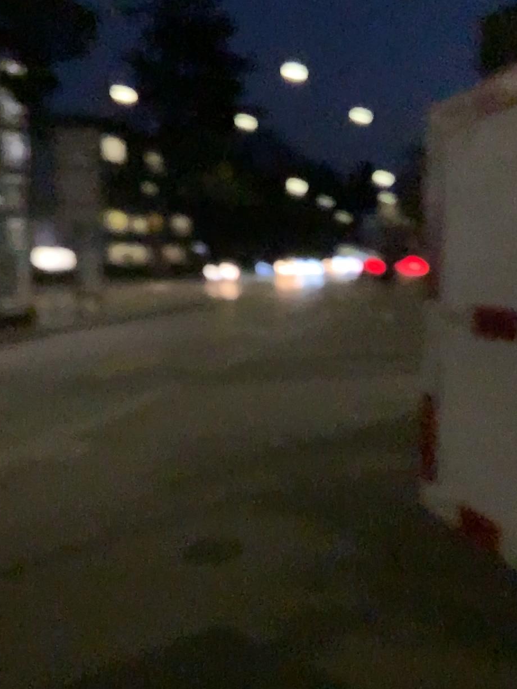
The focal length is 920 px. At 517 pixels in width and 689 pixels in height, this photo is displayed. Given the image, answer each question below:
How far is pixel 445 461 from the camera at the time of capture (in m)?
4.82

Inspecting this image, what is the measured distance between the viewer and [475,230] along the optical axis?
14.4 ft

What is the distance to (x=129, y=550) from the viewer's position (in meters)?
4.24

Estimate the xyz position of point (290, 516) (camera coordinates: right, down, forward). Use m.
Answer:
(0.17, 0.92, 4.85)

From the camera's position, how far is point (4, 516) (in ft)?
15.9

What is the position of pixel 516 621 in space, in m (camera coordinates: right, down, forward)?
(0.96, 1.03, 3.35)

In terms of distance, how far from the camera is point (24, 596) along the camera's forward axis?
367 centimetres

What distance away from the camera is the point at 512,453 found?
13.2 ft

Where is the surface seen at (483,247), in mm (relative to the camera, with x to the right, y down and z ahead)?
(1044, -448, 4294)

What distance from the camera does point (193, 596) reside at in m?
3.67

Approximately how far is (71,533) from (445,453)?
198 centimetres

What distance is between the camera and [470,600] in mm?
3576

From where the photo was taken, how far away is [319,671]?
2.98m
